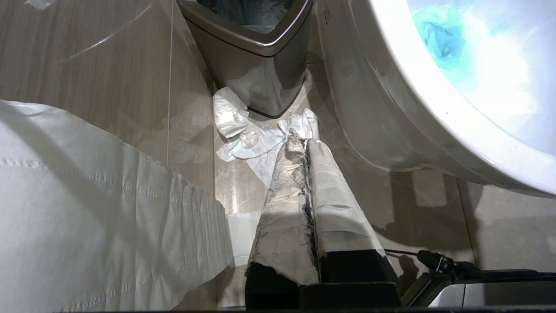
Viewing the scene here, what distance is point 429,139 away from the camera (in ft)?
0.90

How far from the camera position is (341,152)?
2.392ft

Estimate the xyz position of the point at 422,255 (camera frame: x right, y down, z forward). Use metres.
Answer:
(0.272, 0.178, 0.533)

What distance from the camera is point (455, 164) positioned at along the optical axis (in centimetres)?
27.6

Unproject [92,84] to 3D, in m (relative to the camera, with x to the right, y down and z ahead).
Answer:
(-0.193, -0.079, 0.289)

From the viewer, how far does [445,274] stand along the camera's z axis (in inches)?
16.93

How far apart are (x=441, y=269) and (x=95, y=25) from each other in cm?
61.6

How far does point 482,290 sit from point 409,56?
362mm

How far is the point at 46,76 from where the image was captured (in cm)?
23.4

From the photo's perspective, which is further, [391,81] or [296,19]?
[296,19]

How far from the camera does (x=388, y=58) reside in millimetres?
260

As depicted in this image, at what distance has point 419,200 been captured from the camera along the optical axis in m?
0.69

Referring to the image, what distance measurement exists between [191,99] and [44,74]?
36.4cm

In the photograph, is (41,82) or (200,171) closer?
(41,82)

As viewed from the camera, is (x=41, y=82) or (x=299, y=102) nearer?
(x=41, y=82)

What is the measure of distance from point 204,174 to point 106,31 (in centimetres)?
36.3

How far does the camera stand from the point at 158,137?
16.97 inches
